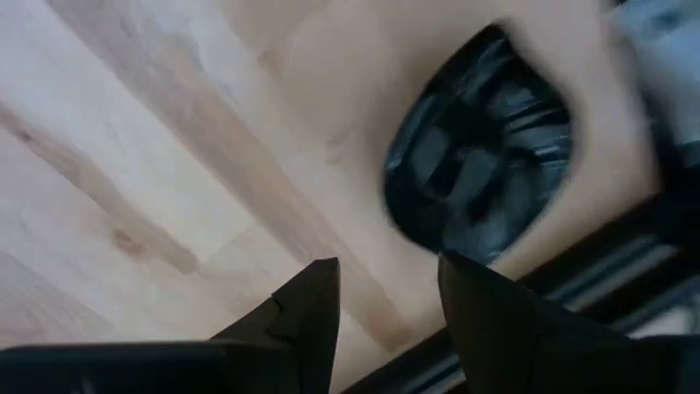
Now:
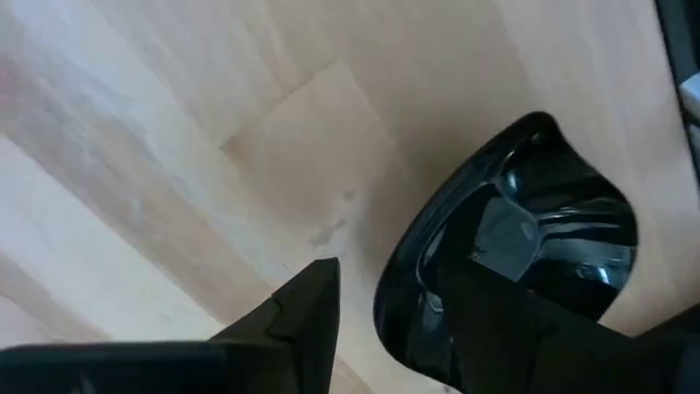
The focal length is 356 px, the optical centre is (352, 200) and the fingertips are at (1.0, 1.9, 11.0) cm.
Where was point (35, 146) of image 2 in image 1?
[112, 59]
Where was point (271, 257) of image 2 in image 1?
[294, 156]
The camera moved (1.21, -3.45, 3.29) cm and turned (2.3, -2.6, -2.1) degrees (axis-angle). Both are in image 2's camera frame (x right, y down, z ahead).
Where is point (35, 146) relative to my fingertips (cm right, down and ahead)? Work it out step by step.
In image 1: (112, 59)
Lens distortion: small
Corrected for the turn = (112, 59) rotated by (-2.3, 2.6, 2.1) degrees = (143, 71)
Shift in x = 143 - 35 = 108 px
Pixels from centre = 143 - 352 = -209 px
Depth = (focal length * move right - pixels from centre * move ahead) / shift = (356 * 1.21 - (-209) * 3.29) / 108 = (430.76 - (-687.61)) / 108 = 1118.37 / 108 = 10.4 cm
Right of the camera = (x - centre x) * depth / focal length = (35 - 352) * 10.4 / 356 = -9.3 cm
Down from the camera = (y - centre y) * depth / focal length = (146 - 200) * 10.4 / 356 = -1.6 cm
Offset = (right, down, depth) - fingertips = (-9.3, -1.6, 10.4) - (1.0, 1.9, 11.0) = (-10.3, -3.5, -0.6) cm
Between the fingers? no
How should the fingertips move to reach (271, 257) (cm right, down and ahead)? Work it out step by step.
In image 1: (294, 156)
Lens distortion: small
Corrected for the turn = (294, 156) rotated by (-2.3, 2.6, 2.1) degrees = (312, 169)
Shift in y = 169 - 257 = -88 px
Pixels from centre = 169 - 200 = -31 px
Depth = (focal length * move down - pixels from centre * move ahead) / shift = (356 * (-3.45) - (-31) * 3.29) / (-88) = (-1228.2 - (-101.99)) / (-88) = -1126.21 / (-88) = 12.8 cm
Right of the camera = (x - centre x) * depth / focal length = (271 - 352) * 12.8 / 356 = -2.9 cm
Down from the camera = (y - centre y) * depth / focal length = (257 - 200) * 12.8 / 356 = 2.0 cm
Offset = (right, down, depth) - fingertips = (-2.9, 2.0, 12.8) - (1.0, 1.9, 11.0) = (-3.9, 0.1, 1.8) cm
Between the fingers? no
